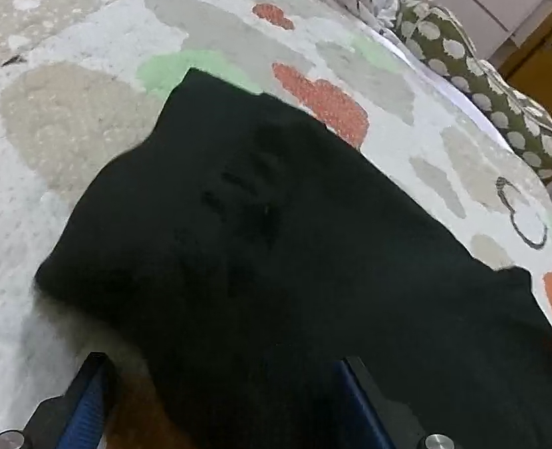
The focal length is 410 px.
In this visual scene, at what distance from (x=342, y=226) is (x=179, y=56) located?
15.2 cm

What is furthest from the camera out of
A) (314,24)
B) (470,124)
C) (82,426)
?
(470,124)

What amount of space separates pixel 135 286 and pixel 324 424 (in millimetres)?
70

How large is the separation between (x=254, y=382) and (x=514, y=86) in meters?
3.031

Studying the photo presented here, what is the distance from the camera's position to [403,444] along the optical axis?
7.5 cm

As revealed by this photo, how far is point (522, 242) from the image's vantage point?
40.0 centimetres

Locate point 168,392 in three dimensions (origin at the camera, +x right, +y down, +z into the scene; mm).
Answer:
(-31, 49, 109)

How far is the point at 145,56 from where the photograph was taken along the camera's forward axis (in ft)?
0.724

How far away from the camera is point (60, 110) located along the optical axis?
163 millimetres

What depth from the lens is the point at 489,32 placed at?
176.0 centimetres

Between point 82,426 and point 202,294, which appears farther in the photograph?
point 202,294

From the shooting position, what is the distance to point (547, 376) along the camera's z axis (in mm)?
228

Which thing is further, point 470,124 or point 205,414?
point 470,124

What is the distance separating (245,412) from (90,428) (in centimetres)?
4.4

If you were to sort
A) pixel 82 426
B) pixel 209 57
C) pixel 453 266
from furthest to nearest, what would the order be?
pixel 209 57, pixel 453 266, pixel 82 426

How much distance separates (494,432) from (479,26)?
217.6cm

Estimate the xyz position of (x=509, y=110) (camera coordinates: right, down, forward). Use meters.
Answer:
(0.422, -0.209, 0.632)

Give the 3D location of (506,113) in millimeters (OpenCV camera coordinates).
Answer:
(417, -204, 635)

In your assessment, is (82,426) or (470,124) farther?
(470,124)

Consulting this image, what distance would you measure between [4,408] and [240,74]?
24.0cm

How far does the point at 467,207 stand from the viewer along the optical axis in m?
0.352

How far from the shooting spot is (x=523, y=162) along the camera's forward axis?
2.057 ft

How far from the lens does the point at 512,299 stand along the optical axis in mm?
234
